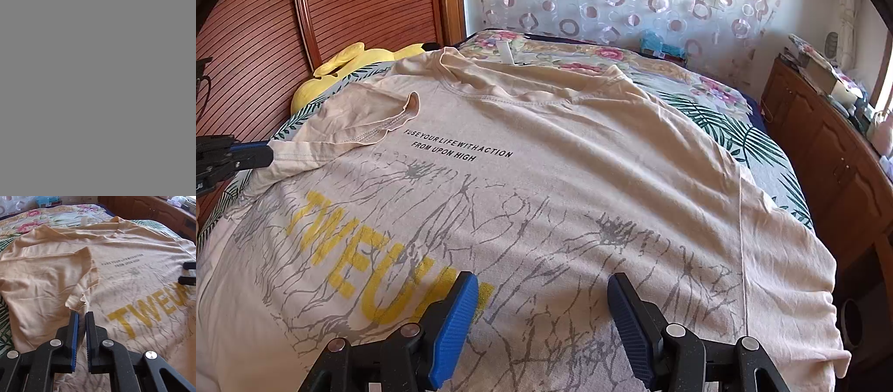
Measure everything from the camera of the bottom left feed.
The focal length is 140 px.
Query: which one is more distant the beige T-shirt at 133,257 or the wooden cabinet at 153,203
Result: the wooden cabinet
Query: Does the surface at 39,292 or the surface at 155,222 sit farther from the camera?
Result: the surface at 155,222
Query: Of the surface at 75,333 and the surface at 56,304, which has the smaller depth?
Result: the surface at 75,333
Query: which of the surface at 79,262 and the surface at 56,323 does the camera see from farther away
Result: the surface at 79,262
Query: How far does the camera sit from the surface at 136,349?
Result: 6.0 in
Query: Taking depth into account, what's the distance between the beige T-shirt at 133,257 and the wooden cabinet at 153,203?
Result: 54.8 in
